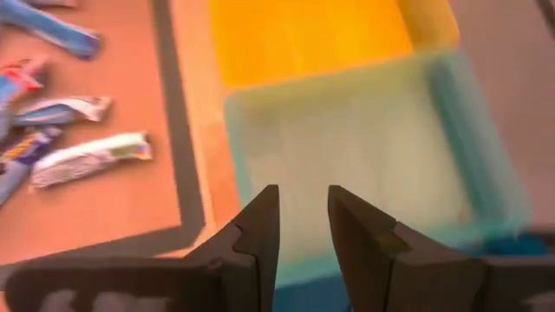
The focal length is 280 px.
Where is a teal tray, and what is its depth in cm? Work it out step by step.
Position in the image: (378, 129)
Edges: (239, 194), (497, 135)
Apparent size = sqrt((497 - 239)^2 + (194 - 135)^2) = 265 px
True size ≈ 29.4 cm
Depth = focal length * true size / apparent size = 280 * 29.4 / 265 = 31.1 cm
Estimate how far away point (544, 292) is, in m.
0.03
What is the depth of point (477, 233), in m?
0.30
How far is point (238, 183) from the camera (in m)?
0.32
